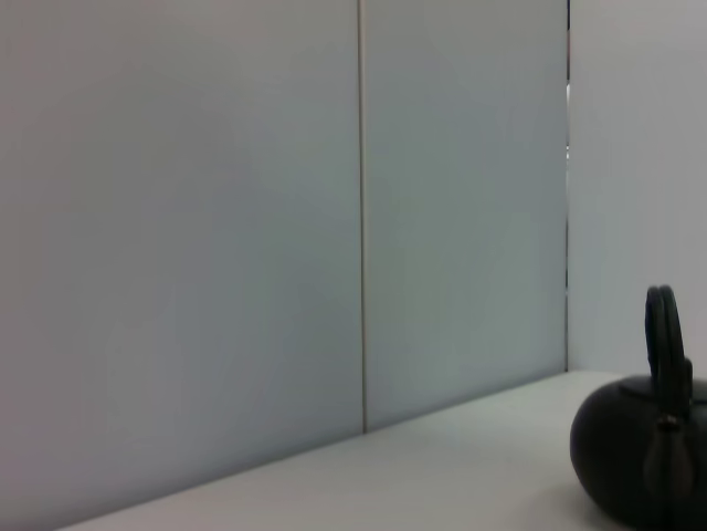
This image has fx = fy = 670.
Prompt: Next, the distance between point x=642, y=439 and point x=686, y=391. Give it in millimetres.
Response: The distance is about 40 mm.

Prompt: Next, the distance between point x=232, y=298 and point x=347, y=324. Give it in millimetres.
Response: The distance is about 132 mm.

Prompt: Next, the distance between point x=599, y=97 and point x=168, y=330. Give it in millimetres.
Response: The distance is about 652 mm.

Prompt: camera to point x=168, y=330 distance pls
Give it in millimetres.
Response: 513 mm, roughly.

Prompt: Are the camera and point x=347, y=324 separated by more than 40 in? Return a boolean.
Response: false

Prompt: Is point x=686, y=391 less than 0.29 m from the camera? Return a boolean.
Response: false

